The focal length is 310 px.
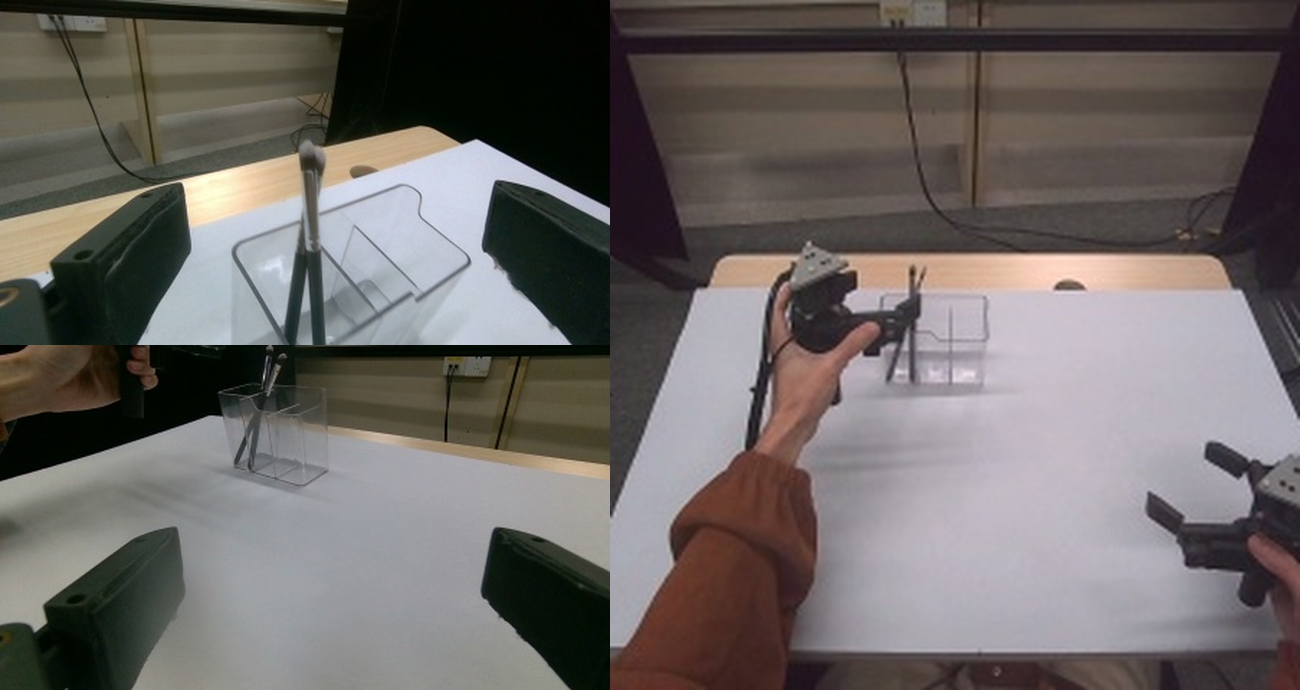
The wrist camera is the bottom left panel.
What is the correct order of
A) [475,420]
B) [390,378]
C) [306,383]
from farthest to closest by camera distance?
[306,383] → [390,378] → [475,420]

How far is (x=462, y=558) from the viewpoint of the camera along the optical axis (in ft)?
0.801

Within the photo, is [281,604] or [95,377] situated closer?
[281,604]

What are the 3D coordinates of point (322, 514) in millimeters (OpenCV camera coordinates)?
(19, -3, 314)

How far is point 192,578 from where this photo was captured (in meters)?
0.249

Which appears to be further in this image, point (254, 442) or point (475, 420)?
point (475, 420)

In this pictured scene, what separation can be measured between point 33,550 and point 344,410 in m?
1.540

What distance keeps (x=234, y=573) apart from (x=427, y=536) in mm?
167

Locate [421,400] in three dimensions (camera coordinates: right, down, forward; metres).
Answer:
(0.531, -0.527, 1.405)

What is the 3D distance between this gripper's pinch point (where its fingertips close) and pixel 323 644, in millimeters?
105

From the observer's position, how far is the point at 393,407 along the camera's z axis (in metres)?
1.494

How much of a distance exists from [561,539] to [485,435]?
1288 mm

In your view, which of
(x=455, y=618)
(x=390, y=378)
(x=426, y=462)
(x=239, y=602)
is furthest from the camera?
(x=390, y=378)

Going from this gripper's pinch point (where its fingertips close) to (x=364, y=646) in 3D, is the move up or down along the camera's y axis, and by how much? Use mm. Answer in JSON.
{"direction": "down", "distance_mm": 71}

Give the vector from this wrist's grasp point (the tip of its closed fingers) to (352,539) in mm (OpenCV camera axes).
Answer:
(34, 13, 163)

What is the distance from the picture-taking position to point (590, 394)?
1107 mm

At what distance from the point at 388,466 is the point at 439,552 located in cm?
17.3

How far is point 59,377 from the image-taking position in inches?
11.94

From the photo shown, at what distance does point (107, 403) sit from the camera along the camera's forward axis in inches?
13.64

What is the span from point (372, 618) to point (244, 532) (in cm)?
14.9

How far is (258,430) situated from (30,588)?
10.17 inches

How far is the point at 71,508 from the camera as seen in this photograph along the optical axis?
0.371 m

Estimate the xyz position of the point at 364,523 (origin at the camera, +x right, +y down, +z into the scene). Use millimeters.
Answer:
(57, 6, 294)

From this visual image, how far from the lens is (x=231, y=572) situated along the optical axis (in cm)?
25.2

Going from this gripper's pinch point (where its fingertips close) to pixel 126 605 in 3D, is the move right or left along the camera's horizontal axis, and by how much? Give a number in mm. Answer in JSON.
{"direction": "left", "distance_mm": 45}

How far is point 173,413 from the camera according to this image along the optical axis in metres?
1.023

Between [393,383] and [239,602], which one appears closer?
[239,602]
